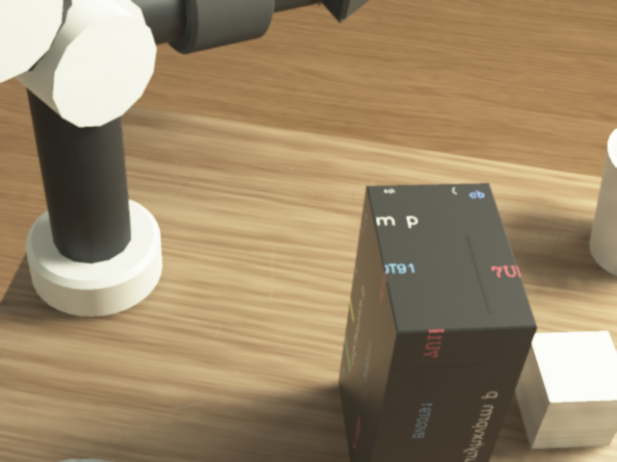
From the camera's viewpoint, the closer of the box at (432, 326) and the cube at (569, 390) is the box.
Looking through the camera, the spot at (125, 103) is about 55.0 cm away.
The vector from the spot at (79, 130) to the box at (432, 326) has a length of 24.0 cm.
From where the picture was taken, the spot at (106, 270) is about 63.1 cm away.
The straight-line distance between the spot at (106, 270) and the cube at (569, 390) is 29.4 cm.
